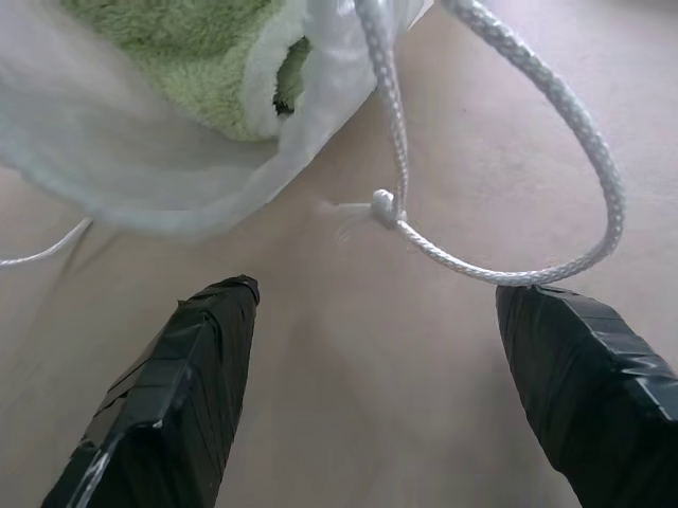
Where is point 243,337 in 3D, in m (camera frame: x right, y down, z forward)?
(-0.019, 0.018, 0.088)

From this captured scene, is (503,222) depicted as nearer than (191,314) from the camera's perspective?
No

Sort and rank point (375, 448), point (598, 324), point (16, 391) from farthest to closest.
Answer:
point (16, 391) → point (375, 448) → point (598, 324)

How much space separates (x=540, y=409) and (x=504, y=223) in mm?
63

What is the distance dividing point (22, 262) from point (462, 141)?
6.59 inches

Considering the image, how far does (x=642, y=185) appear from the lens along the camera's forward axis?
4.88 inches

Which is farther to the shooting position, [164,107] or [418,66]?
[418,66]

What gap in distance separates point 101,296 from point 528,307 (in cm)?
13.0

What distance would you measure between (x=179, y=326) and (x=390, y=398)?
56mm

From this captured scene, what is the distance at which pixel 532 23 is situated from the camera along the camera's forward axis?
0.566ft

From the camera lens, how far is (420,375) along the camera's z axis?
4.09 inches

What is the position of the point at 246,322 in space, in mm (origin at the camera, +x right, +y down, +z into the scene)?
(-19, 15, 92)

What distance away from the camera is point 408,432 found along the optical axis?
9.7 centimetres

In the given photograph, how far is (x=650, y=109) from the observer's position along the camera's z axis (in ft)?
0.454

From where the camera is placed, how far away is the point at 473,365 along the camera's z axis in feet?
0.338

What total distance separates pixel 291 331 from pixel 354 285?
0.022 meters

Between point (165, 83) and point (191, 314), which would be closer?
point (191, 314)

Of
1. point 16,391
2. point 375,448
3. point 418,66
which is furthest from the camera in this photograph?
point 418,66

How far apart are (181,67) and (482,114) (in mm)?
103

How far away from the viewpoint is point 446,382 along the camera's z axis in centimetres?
10.2

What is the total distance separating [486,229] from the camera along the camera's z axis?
12.4cm

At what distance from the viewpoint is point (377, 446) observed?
0.096 m

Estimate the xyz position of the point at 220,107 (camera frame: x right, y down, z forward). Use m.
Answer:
(-0.031, -0.040, 0.114)
